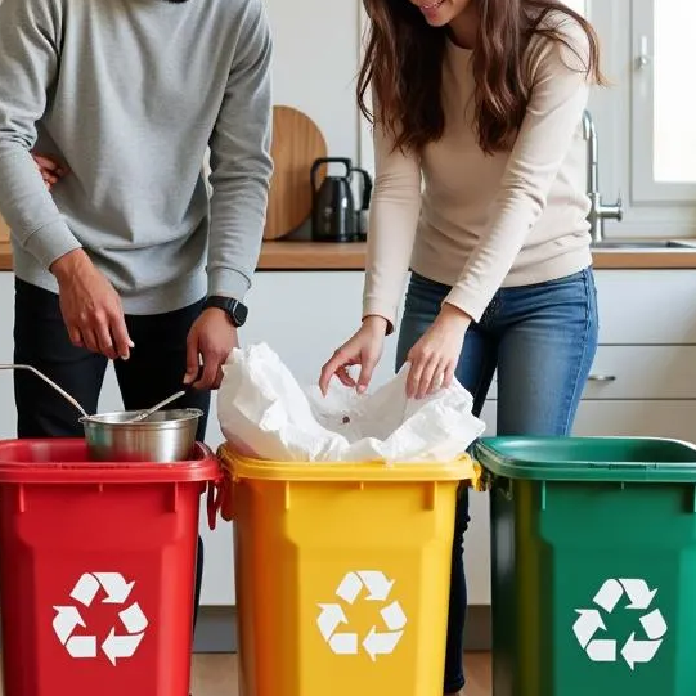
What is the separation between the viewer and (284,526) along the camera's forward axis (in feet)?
7.18

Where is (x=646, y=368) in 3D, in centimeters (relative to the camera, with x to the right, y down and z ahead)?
(61, 4, 339)

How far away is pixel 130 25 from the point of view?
2313mm

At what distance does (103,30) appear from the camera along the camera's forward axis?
2.30m

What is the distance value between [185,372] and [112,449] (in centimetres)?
26

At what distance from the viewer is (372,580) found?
2211 millimetres

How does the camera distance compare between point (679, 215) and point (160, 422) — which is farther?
point (679, 215)

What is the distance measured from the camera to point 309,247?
138 inches

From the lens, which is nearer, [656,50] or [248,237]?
[248,237]

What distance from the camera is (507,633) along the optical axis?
2.34 m

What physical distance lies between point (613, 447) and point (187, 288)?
68 centimetres

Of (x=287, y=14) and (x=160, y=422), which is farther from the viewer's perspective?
(x=287, y=14)

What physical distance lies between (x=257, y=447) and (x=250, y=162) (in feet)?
1.55

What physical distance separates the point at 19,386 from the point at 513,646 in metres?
0.82

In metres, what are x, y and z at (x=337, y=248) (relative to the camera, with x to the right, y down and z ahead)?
(-0.02, -0.21, 3.46)

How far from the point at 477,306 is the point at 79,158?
2.04ft

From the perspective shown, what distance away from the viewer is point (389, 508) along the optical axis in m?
2.20

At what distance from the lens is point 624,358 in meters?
3.38

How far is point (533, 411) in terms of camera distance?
246cm

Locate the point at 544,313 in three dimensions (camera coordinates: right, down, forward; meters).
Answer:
(0.30, -0.05, 2.46)

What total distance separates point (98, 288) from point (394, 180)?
21.2 inches
